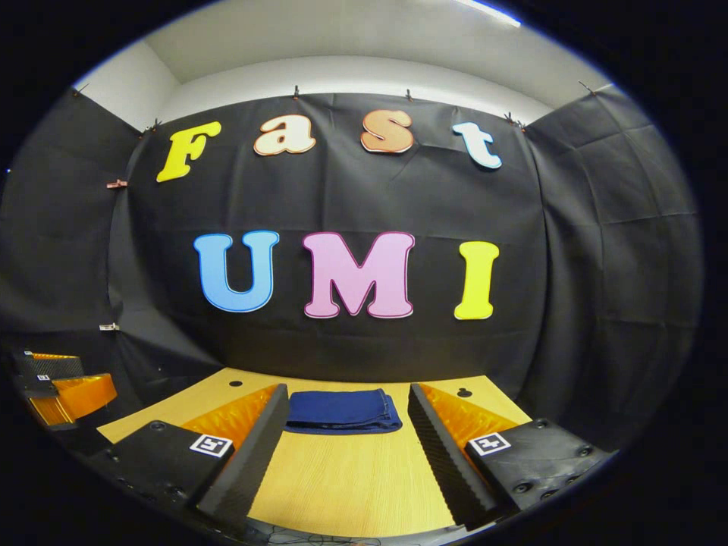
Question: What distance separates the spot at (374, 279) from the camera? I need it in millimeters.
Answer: Roughly 746 mm.

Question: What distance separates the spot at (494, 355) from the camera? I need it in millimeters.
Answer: Roughly 791 mm.

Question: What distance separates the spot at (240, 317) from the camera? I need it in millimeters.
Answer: Roughly 763 mm.

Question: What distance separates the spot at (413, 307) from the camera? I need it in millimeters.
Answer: Roughly 767 mm.

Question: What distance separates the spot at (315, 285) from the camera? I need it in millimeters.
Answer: Roughly 740 mm.

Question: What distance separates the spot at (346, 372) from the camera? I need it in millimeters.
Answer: Roughly 792 mm.

